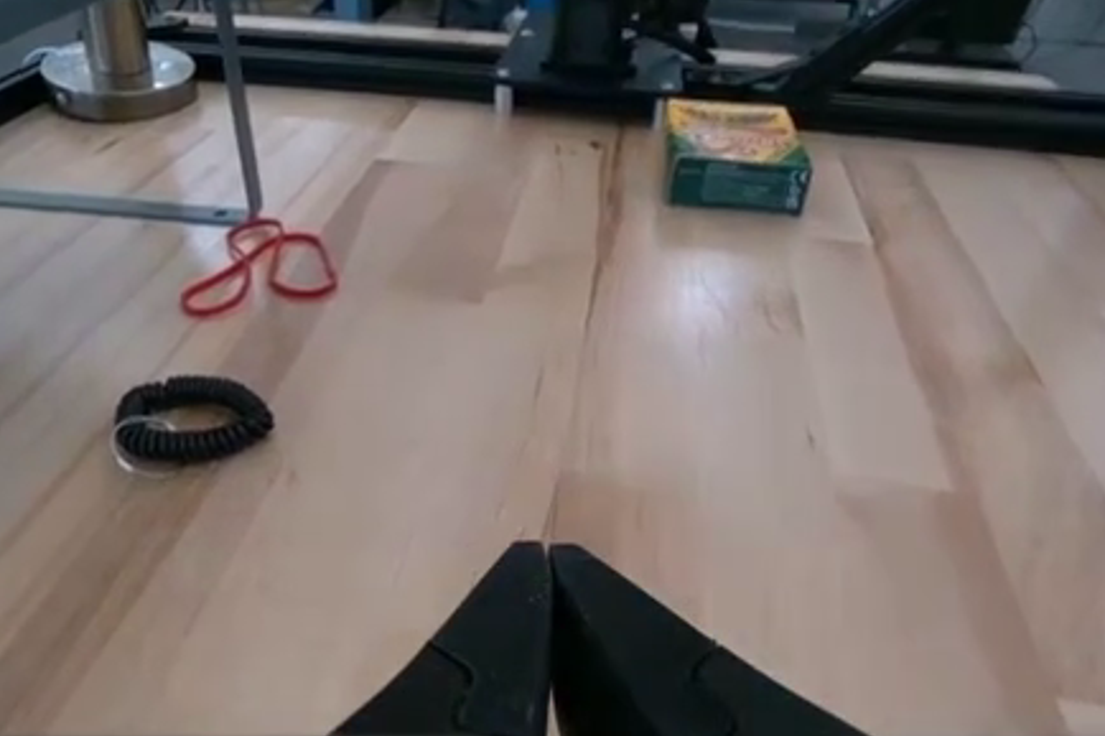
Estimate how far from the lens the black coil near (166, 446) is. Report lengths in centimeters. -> 27.5 centimeters
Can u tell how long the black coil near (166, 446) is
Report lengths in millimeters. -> 54 millimeters
